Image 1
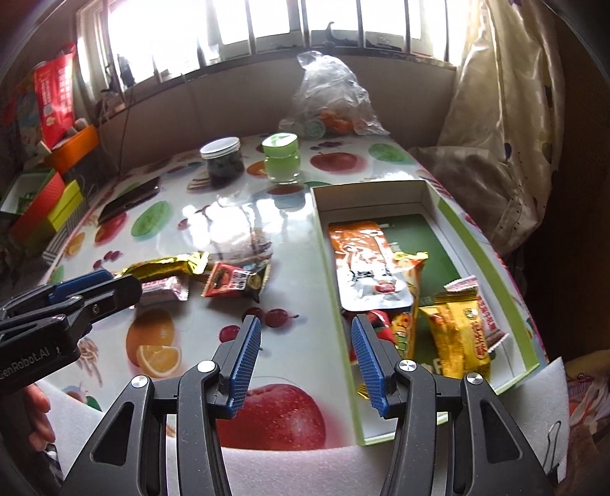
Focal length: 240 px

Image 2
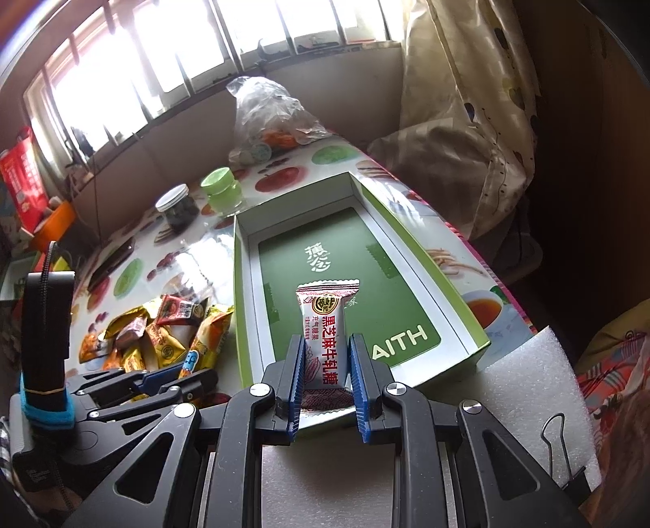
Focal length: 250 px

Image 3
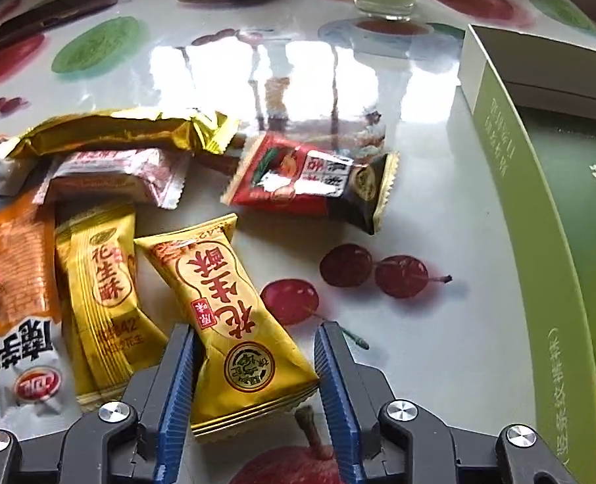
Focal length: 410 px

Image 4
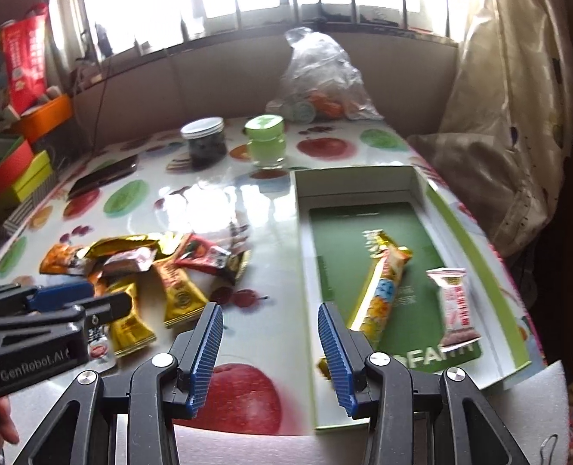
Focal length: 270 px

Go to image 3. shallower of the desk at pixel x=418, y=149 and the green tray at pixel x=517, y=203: the green tray
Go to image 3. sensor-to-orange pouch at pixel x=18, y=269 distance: 141 millimeters
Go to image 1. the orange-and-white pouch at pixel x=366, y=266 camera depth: 189 millimeters
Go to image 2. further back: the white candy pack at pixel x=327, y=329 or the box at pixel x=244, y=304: the box
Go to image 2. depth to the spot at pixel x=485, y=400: 116 millimeters
